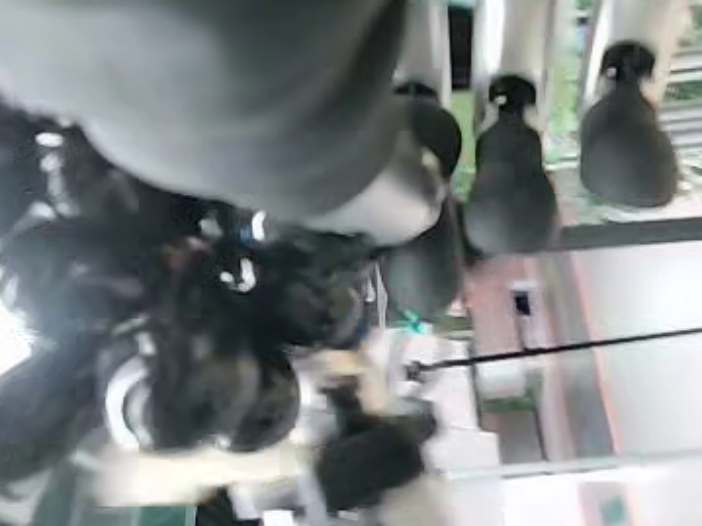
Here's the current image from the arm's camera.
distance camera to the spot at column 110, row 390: 17.9 cm
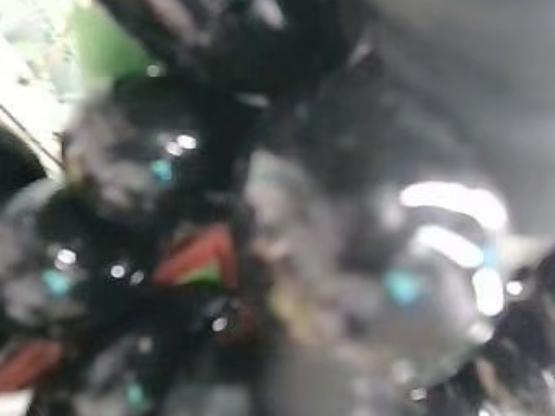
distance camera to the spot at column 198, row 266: 8.2 cm
